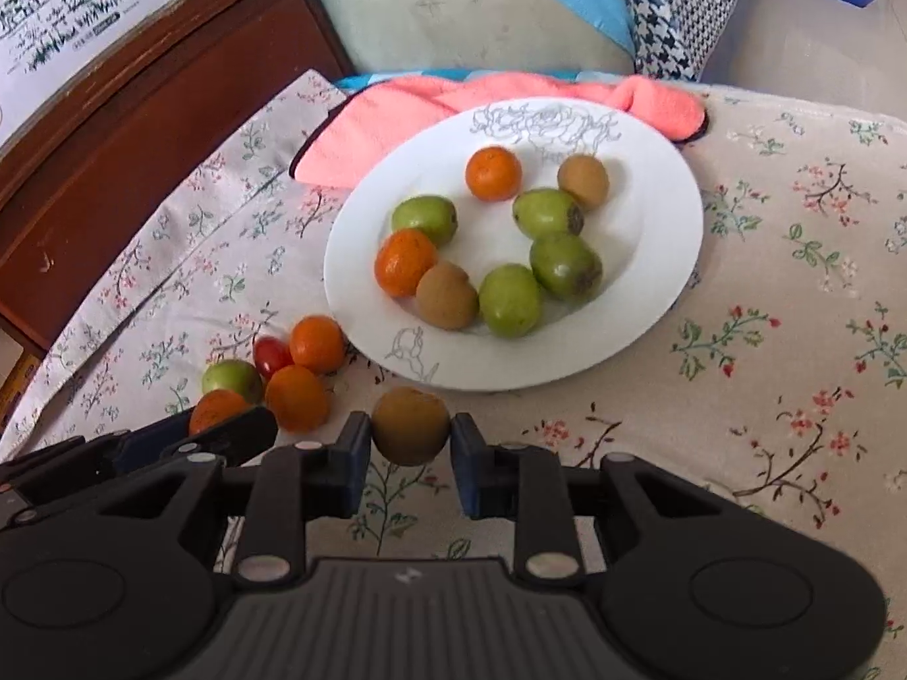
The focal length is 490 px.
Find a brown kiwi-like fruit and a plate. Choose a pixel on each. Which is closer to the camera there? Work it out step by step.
Brown kiwi-like fruit: at (410, 425), depth ≈ 13.3 cm
Plate: at (664, 234), depth ≈ 20.6 cm
Comparison: 13.3 < 20.6
Closer: brown kiwi-like fruit
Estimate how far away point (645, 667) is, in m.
0.037
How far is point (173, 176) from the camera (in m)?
0.409
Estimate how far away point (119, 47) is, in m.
0.325
